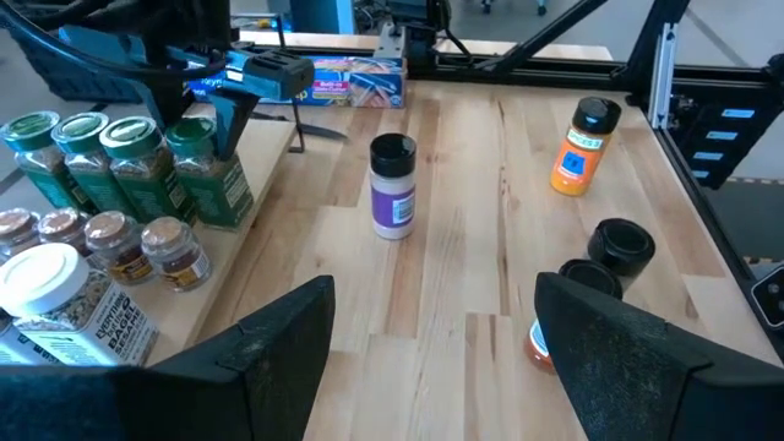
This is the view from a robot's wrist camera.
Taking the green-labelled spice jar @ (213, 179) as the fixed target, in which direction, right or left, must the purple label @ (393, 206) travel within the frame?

Left

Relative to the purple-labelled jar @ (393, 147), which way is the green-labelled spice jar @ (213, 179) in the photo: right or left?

Left

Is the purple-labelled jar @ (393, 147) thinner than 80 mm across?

Yes

